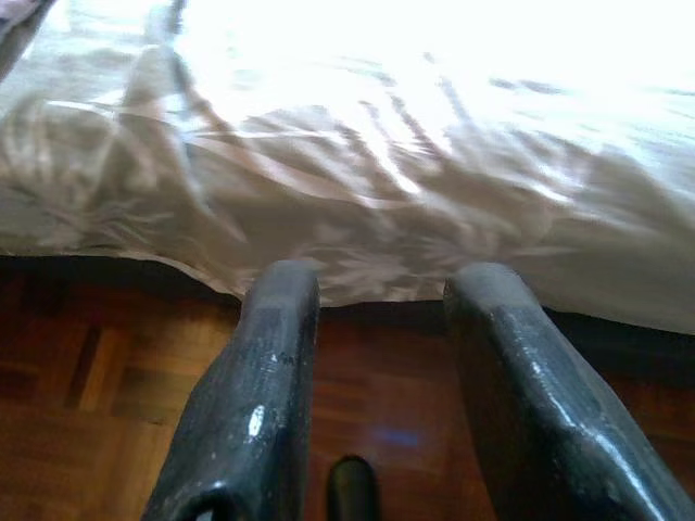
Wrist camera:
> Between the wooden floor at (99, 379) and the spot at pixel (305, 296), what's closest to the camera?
The spot at pixel (305, 296)
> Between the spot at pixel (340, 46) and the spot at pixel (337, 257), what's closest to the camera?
The spot at pixel (340, 46)
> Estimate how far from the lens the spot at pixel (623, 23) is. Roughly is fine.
~32 cm
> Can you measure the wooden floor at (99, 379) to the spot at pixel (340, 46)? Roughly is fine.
~68 cm
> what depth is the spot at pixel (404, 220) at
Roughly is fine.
~33 cm
